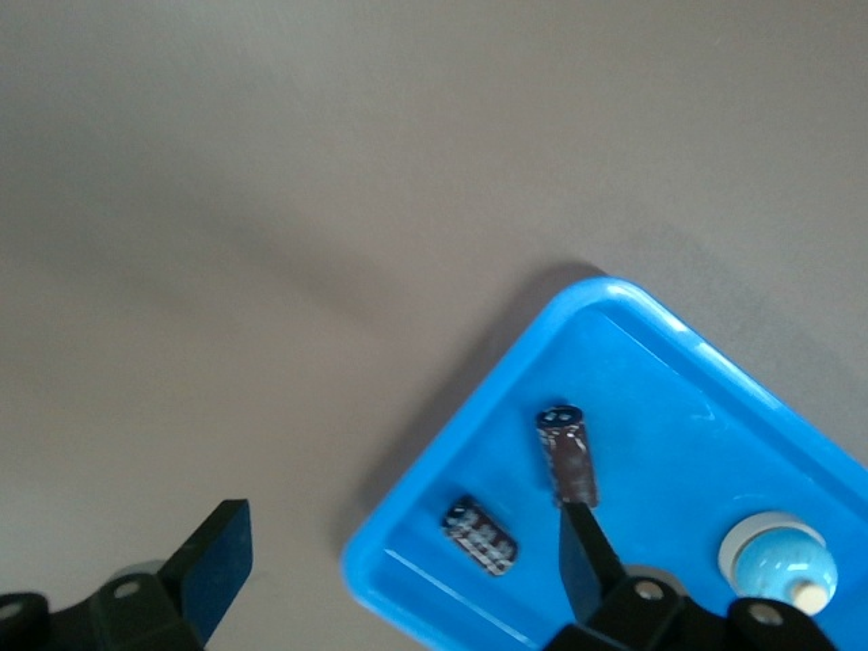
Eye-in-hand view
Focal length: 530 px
Input: Tell me which is closer to the gripper: the dark brown cylindrical capacitor near (559, 426) or the blue tray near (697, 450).
Output: the dark brown cylindrical capacitor
